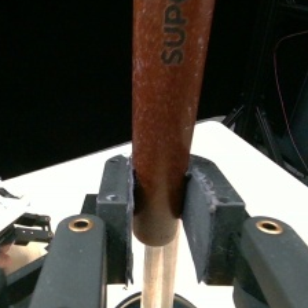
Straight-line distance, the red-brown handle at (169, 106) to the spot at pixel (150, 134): 0.009 metres.
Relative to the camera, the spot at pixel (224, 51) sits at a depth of 1.359 metres.
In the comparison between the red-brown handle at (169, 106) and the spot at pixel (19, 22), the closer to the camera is the red-brown handle at (169, 106).
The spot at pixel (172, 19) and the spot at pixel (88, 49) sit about 1.009 metres from each other.
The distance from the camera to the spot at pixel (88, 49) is 0.994 metres.
